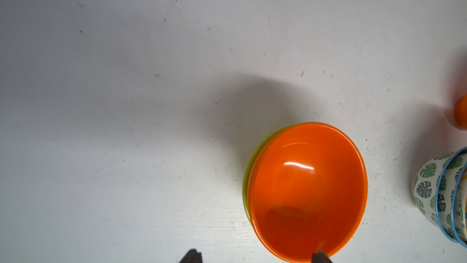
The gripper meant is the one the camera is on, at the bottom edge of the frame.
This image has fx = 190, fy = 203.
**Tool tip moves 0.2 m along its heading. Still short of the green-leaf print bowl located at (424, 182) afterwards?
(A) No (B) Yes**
A

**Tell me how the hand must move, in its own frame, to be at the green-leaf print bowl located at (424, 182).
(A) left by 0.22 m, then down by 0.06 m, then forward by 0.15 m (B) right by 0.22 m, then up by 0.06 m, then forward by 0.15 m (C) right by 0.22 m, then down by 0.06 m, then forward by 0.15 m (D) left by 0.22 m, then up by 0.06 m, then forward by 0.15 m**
C

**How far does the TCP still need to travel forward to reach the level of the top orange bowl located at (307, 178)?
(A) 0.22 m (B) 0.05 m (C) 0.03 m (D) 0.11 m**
D

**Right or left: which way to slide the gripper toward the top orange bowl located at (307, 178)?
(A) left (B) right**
B

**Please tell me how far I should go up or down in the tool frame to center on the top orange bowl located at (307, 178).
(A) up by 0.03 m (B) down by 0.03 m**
B

